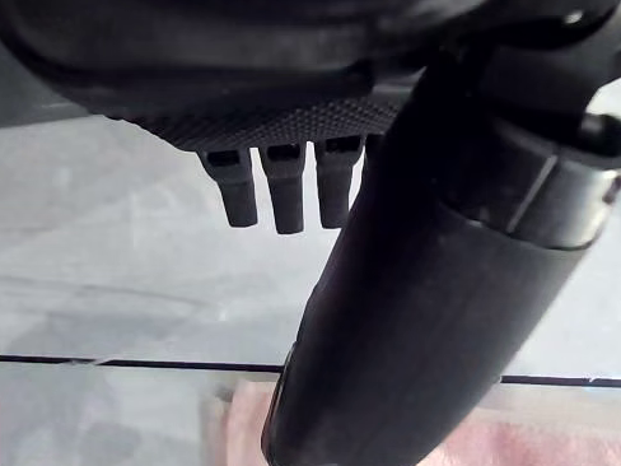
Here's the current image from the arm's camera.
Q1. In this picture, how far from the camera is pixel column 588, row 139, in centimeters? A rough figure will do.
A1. 4 centimeters, roughly.

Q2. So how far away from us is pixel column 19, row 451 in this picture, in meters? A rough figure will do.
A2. I'd estimate 0.34 meters.

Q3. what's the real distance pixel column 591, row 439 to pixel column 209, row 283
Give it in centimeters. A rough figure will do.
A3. That's roughly 28 centimeters.

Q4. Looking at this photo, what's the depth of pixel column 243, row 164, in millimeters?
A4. Close to 135 millimeters.

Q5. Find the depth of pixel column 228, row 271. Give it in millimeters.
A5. Estimated at 326 millimeters.

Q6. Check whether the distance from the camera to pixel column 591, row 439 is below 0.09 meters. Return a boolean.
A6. false

